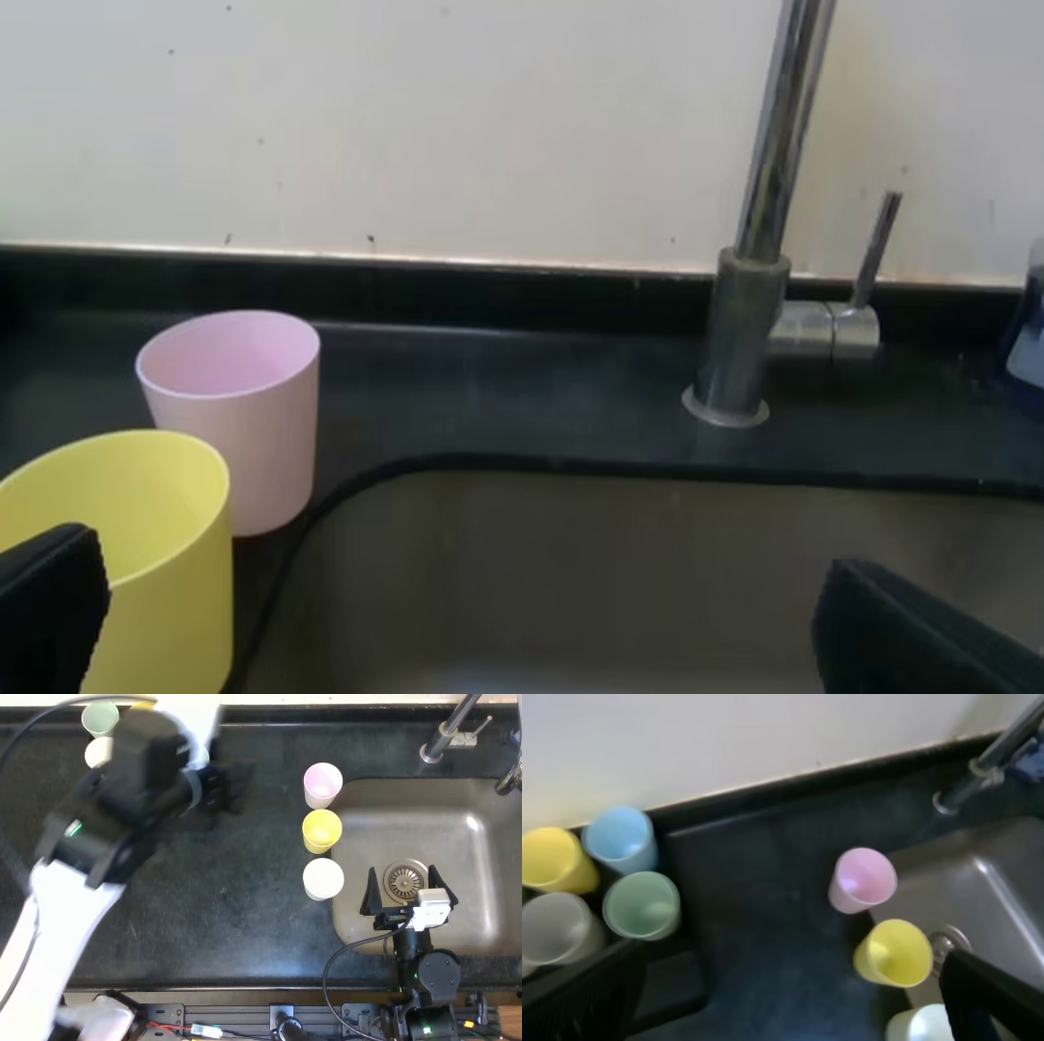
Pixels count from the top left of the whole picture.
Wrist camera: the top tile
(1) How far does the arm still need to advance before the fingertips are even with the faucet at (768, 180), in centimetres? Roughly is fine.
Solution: About 30 centimetres.
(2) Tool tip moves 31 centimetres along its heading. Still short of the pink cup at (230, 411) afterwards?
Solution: No.
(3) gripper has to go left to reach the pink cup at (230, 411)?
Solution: Yes.
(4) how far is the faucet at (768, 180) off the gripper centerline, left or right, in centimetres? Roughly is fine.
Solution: 15 centimetres right.
